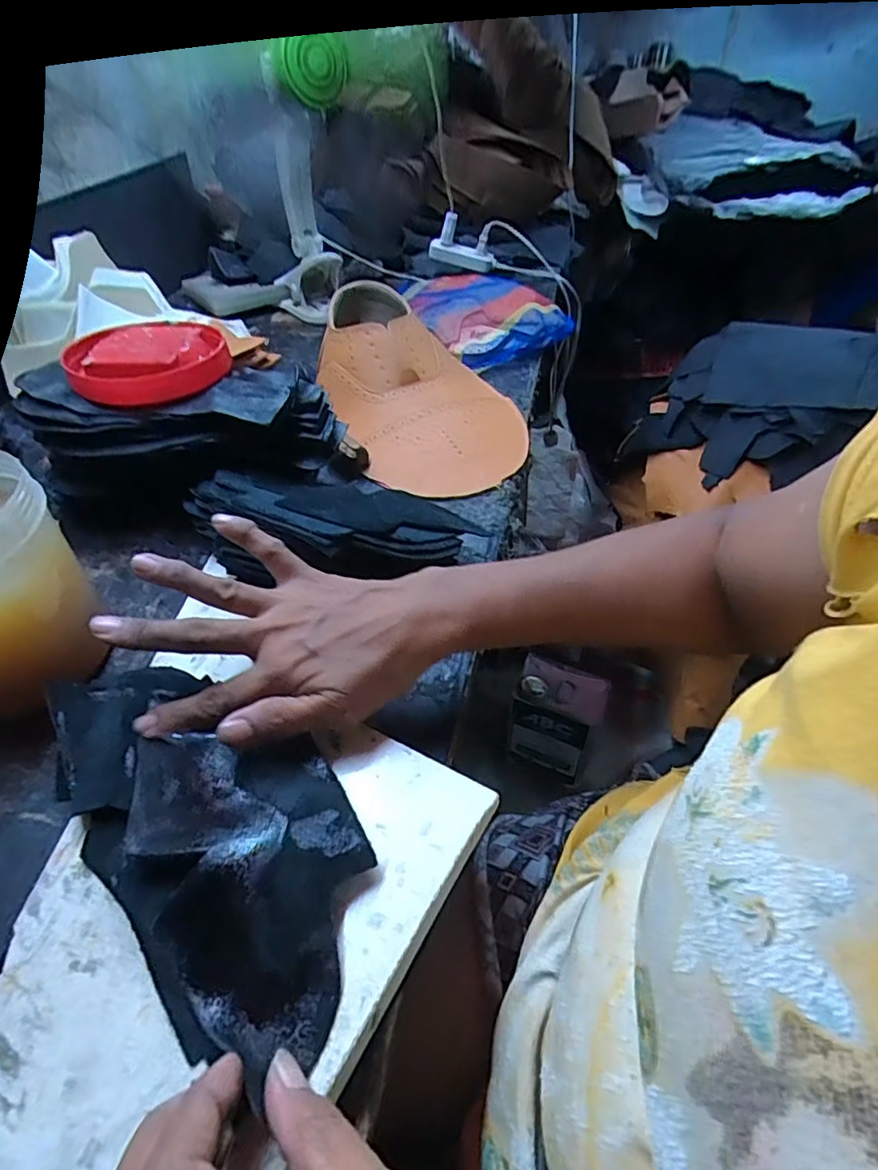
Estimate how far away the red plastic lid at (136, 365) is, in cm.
45.1
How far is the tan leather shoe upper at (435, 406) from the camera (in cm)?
55.8
